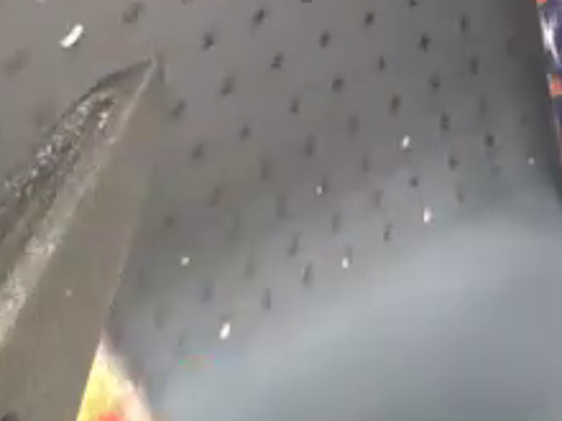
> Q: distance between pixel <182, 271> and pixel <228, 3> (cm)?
Around 13.3cm, point to point.
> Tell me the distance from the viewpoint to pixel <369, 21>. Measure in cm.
It's 39.4cm away.
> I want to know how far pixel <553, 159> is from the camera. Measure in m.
Roughly 0.425m.
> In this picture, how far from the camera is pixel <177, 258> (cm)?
41.7cm or so.
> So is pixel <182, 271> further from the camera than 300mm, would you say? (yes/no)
yes
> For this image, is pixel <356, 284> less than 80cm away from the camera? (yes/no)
yes
